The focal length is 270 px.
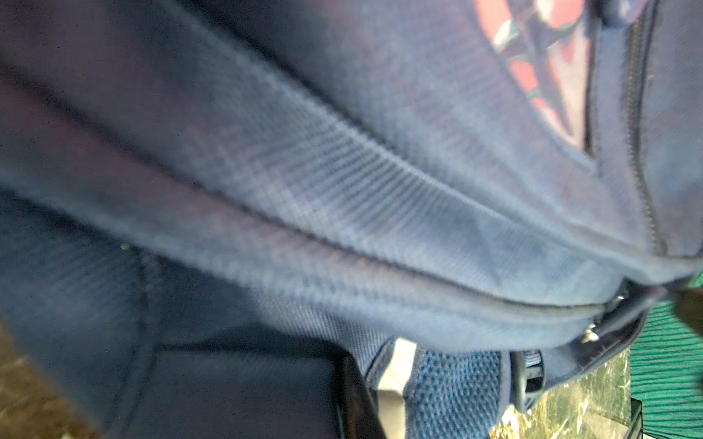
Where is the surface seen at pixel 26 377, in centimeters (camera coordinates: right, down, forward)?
(-7.5, 3.4, 5.8)

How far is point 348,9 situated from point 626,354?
0.67 metres

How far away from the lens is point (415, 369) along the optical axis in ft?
0.34

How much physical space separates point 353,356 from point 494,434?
17.9cm

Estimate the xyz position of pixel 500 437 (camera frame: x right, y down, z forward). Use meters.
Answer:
(0.107, 0.148, 0.207)

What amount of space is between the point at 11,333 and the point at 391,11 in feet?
0.32

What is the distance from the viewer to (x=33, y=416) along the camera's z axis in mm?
59

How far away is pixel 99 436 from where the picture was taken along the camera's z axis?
66 millimetres

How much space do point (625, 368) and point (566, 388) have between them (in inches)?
11.34

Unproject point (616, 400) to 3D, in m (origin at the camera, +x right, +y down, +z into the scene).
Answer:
(0.381, 0.246, 0.426)

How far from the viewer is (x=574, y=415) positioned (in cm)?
31.1

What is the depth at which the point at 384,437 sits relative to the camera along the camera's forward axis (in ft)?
0.21

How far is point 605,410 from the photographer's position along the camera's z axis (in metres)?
0.39

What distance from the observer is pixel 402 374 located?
0.336 ft

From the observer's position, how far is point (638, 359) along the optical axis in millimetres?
551

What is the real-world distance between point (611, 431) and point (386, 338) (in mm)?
512

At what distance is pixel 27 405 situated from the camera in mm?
58
